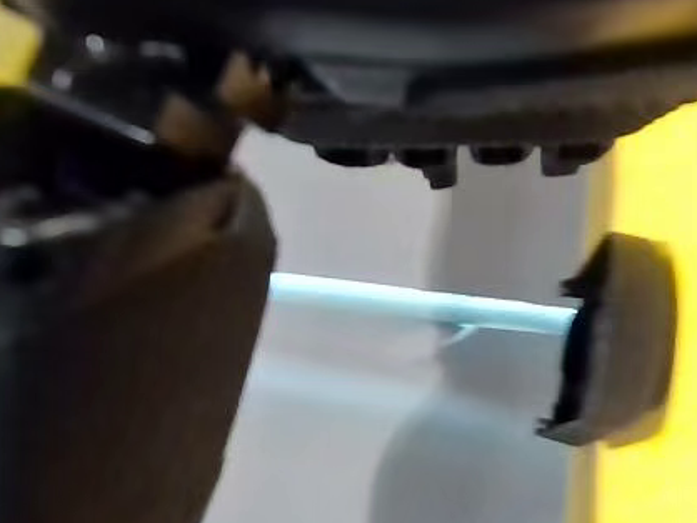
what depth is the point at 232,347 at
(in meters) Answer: It's about 0.055 m away.
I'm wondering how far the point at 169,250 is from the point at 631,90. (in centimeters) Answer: Close to 5.1 cm.
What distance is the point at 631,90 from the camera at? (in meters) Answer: Close to 0.053 m.
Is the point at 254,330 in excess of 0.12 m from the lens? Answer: No.
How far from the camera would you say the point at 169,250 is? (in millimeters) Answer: That's 44 mm.
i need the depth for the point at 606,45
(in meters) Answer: 0.048 m.
